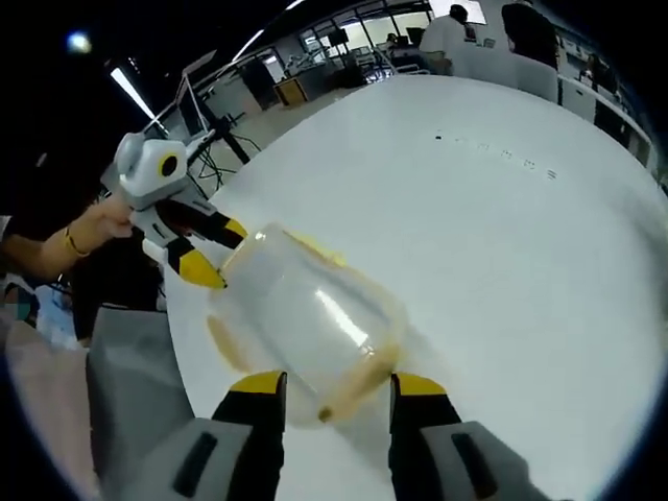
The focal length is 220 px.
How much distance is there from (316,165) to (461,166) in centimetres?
26.8

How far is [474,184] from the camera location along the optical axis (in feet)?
0.781

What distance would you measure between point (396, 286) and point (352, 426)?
14.0 cm

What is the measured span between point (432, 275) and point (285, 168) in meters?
0.394

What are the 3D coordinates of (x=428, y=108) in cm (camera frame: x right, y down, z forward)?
(22.8, -39.8, 40.1)

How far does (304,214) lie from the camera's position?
32.6 cm

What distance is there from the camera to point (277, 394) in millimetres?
80

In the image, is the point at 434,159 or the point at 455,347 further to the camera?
the point at 434,159

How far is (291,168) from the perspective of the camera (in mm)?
433

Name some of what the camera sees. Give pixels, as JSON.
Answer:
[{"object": "container", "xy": [303, 309]}, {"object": "grey chair", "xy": [125, 365]}, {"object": "yellow latch", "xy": [355, 384]}]

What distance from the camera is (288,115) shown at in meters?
3.412

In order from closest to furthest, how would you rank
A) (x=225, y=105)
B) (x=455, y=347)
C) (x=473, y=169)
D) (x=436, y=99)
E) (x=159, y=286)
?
(x=455, y=347) → (x=473, y=169) → (x=436, y=99) → (x=159, y=286) → (x=225, y=105)

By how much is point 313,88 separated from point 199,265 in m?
4.960

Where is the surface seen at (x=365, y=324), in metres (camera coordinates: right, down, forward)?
(0.028, 0.051, 0.200)

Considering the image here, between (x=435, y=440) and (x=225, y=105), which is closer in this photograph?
(x=435, y=440)

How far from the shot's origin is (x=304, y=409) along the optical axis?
0.584 ft

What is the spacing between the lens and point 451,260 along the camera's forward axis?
0.203 m

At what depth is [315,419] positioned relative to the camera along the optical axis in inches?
6.70
